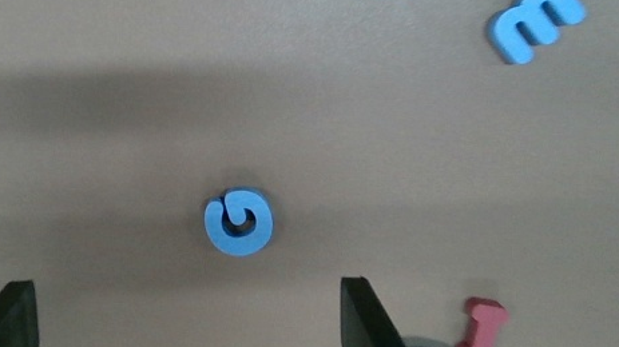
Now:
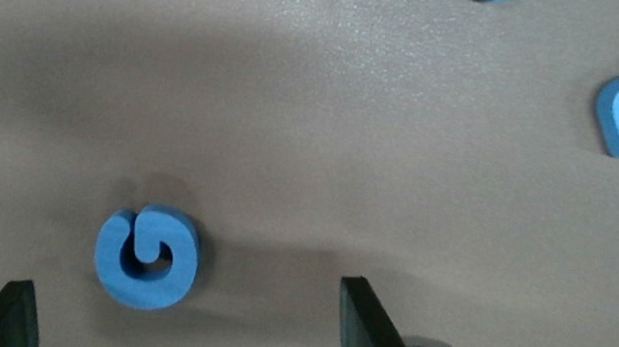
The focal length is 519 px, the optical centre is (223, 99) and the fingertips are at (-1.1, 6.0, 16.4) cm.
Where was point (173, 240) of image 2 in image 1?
[253, 206]
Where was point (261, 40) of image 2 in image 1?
[264, 62]
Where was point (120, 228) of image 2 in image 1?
[218, 207]
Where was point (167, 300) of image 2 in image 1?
[259, 245]
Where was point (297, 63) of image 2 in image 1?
[292, 71]
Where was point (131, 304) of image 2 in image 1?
[233, 253]
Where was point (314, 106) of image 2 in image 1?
[312, 93]
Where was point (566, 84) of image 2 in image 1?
[465, 28]
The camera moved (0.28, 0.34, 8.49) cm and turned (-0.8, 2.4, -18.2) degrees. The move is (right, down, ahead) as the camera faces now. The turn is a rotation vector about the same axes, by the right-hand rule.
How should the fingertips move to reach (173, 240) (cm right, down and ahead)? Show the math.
Match in image 1: (253, 206)
Lens distortion: small
Corrected for the turn = (253, 206) rotated by (0.8, -2.4, 18.2) degrees = (198, 199)
Shift in y = 199 − 240 = -41 px
Pixels from centre = 199 − 99 = 100 px
Depth = (focal length × move down − pixels from centre × move ahead) / shift = (519 × 0.34 − 100 × 8.49) / (-41) = (176.46 − 849) / (-41) = -672.54 / (-41) = 16.4 cm
Right of the camera = (x − centre x) × depth / focal length = (173 − 223) × 16.4 / 519 = -1.6 cm
Down from the camera = (y − centre y) × depth / focal length = (240 − 99) × 16.4 / 519 = 4.5 cm
Offset = (right, down, depth) − fingertips = (-1.6, 4.5, 16.4) − (-1.1, 6.0, 16.4) = (-0.5, -1.5, 0.0) cm
Between the fingers? maybe
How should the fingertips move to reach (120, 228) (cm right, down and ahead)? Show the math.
Match in image 1: (218, 207)
Lens distortion: small
Corrected for the turn = (218, 207) rotated by (0.8, -2.4, 18.2) degrees = (164, 189)
Shift in x = 164 − 120 = 44 px
Pixels from centre = 164 − 223 = -59 px
Depth = (focal length × move right − pixels from centre × move ahead) / shift = (519 × 0.28 − (-59) × 8.49) / 44 = (145.32 − (-500.91)) / 44 = 646.23 / 44 = 14.7 cm
Right of the camera = (x − centre x) × depth / focal length = (120 − 223) × 14.7 / 519 = -2.9 cm
Down from the camera = (y − centre y) × depth / focal length = (228 − 99) × 14.7 / 519 = 3.7 cm
Offset = (right, down, depth) − fingertips = (-2.9, 3.7, 14.7) − (-1.1, 6.0, 16.4) = (-1.8, -2.3, -1.7) cm
Between the fingers? no
